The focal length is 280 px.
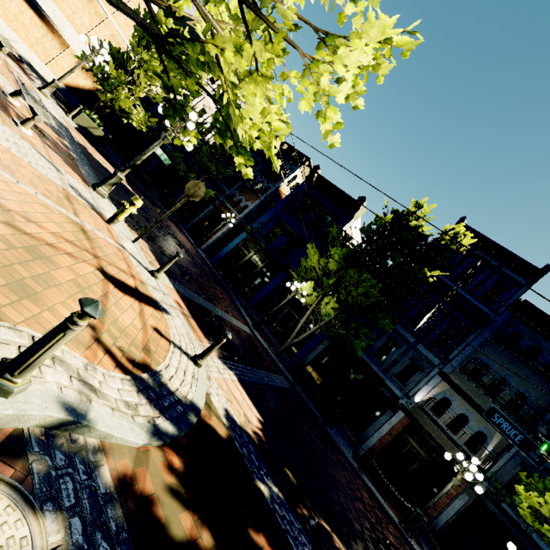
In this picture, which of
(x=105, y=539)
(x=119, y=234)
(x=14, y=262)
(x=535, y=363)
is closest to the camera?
(x=105, y=539)

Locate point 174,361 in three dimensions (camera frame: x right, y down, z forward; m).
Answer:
(-1.71, 1.48, 4.70)

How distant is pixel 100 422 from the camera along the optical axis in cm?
247

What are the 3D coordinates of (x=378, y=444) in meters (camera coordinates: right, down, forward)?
(5.40, 8.84, 14.33)

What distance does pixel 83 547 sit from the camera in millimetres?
1817

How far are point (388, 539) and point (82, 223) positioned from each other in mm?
11345

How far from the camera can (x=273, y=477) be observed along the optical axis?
4766 millimetres

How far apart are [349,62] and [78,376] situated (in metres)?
3.63

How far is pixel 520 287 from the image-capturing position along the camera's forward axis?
15.5 metres

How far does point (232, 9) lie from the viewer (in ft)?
9.43

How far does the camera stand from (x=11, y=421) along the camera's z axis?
194 centimetres

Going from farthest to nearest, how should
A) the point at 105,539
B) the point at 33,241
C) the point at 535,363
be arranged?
1. the point at 535,363
2. the point at 33,241
3. the point at 105,539

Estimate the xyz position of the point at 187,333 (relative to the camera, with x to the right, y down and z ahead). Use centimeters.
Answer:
(-196, 132, 616)

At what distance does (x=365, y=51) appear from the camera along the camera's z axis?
2010mm

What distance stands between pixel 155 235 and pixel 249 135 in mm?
10261

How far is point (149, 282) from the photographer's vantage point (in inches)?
247

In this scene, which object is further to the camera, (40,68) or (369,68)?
(40,68)

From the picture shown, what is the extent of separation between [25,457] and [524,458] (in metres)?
18.5

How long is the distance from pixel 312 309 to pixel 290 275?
493cm

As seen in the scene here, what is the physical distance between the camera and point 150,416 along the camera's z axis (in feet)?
10.5

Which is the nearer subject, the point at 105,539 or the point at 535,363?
the point at 105,539

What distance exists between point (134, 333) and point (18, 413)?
93.7 inches
